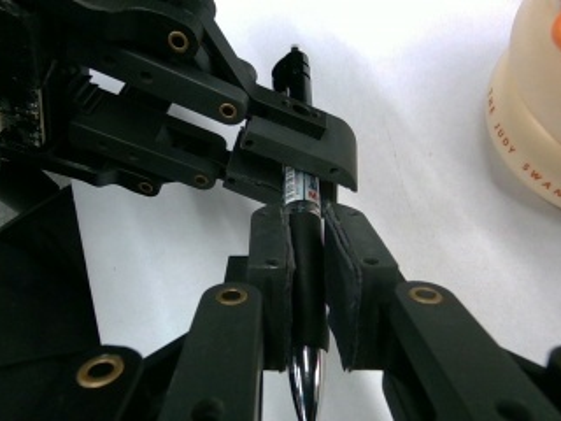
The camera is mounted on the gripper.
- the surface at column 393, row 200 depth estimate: 18cm.
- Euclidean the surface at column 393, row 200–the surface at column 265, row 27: 14cm.
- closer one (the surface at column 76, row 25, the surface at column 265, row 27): The surface at column 76, row 25.
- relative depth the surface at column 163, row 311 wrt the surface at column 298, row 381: 10cm.
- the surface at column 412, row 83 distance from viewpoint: 20cm.
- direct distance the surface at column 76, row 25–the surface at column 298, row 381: 10cm.
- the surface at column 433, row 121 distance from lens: 19cm.
